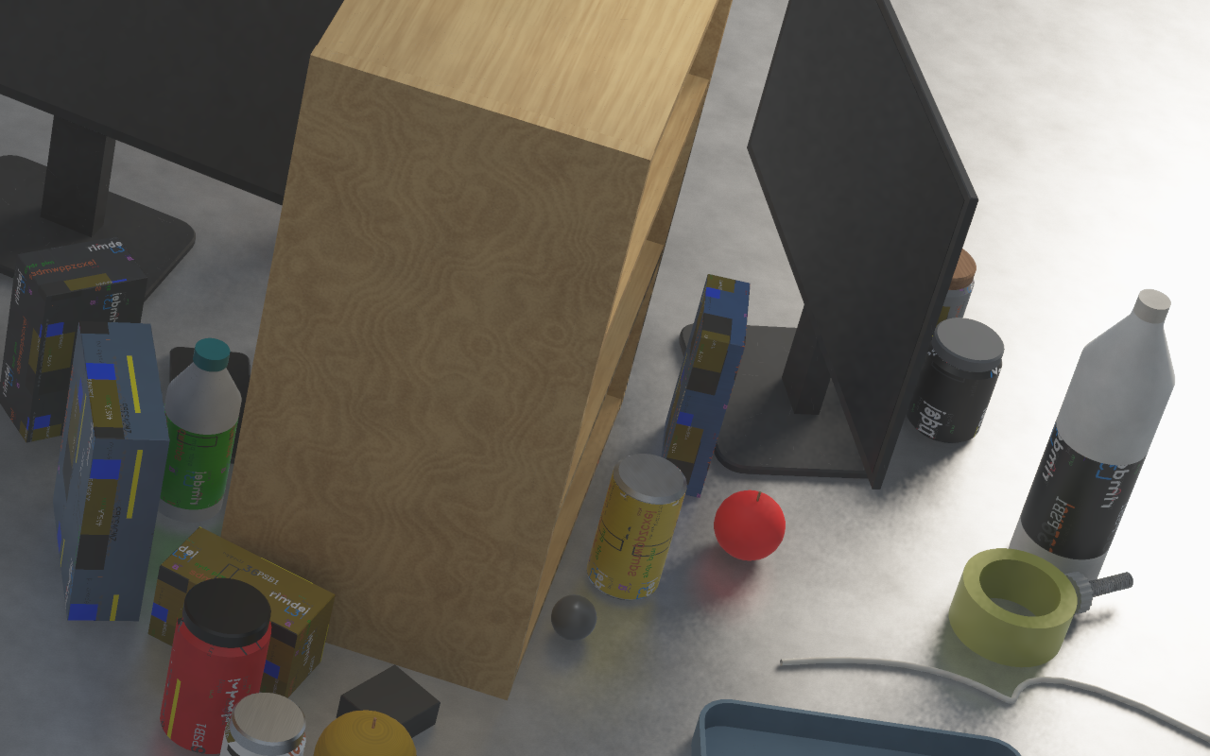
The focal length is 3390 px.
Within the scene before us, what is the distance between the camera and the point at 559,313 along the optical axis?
8.640ft

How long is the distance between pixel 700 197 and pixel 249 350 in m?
0.58

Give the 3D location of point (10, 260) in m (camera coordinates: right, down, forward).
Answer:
(-0.558, -0.111, 3.188)

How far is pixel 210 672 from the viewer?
2688mm

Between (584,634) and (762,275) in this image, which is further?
(762,275)

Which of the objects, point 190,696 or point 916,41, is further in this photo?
point 916,41

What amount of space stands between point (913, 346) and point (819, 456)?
306 mm

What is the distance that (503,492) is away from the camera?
2747mm

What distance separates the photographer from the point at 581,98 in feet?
8.47

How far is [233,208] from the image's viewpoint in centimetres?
334.3

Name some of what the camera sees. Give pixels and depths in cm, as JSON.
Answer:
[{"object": "bottle", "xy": [1099, 441], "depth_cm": 304.0}]

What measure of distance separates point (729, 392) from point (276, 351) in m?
0.51

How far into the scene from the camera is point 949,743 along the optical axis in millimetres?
2919

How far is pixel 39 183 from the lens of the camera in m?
3.29

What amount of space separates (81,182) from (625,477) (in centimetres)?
63.7

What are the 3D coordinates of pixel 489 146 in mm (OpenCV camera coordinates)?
(-87, -174, 2561)

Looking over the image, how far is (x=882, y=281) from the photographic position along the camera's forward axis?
118.57 inches

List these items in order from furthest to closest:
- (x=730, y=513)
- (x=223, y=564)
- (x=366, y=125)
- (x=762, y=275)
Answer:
(x=762, y=275) → (x=730, y=513) → (x=223, y=564) → (x=366, y=125)
